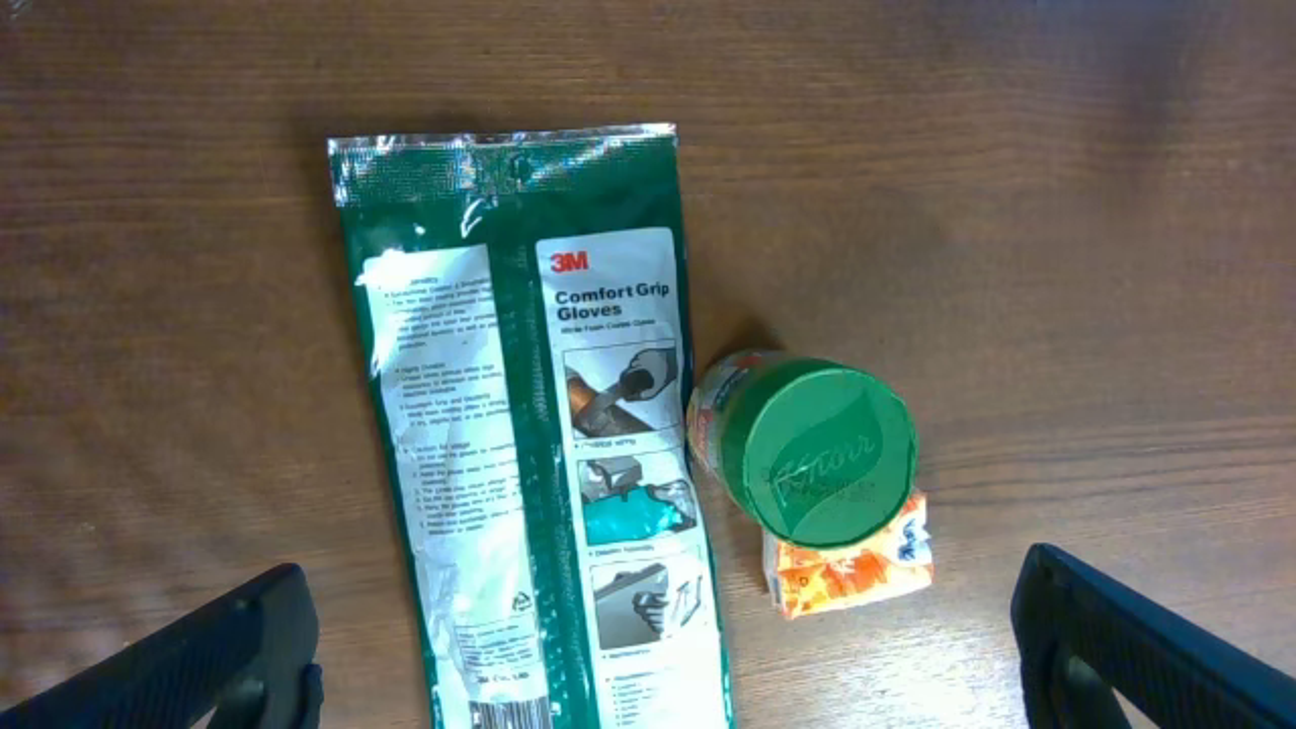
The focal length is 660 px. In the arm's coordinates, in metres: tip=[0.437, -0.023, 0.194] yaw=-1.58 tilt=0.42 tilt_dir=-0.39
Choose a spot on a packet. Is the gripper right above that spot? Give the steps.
Packet: pixel (515, 229)
Spot straight below the gripper: (574, 415)
Offset right in the picture ~ -0.025 m
Offset up in the picture ~ 0.077 m
Picture right, in the arm's axes = (cos(yaw), sin(yaw)) = (cos(-1.58), sin(-1.58)) = (-0.009, -1.000)
Picture up, in the arm's axes = (-sin(yaw), cos(yaw)) = (1.000, -0.009)
Move = offset right * picture right + offset up * picture up = -0.025 * (-0.009, -1.000) + 0.077 * (1.000, -0.009) = (0.077, 0.024) m
Target = tip + move = (0.437, -0.023) + (0.077, 0.024) = (0.514, 0.001) m
Length of the move = sqrt(0.077**2 + 0.024**2) = 0.081 m
Lined up (within 0.02 m)? 0.081 >= 0.02, so no
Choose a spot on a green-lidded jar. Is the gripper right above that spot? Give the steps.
Green-lidded jar: pixel (802, 434)
Spot straight below the gripper: (574, 415)
Offset right in the picture ~ 0.074 m
Offset up in the picture ~ 0.002 m
Picture right, in the arm's axes = (cos(yaw), sin(yaw)) = (cos(-1.58), sin(-1.58)) = (-0.009, -1.000)
Picture up, in the arm's axes = (-sin(yaw), cos(yaw)) = (1.000, -0.009)
Move = offset right * picture right + offset up * picture up = 0.074 * (-0.009, -1.000) + 0.002 * (1.000, -0.009) = (0.001, -0.074) m
Target = tip + move = (0.437, -0.023) + (0.001, -0.074) = (0.438, -0.097) m
Length of the move = sqrt(0.001**2 + (-0.074)**2) = 0.074 m
Lined up (within 0.02 m)? 0.074 >= 0.02, so no
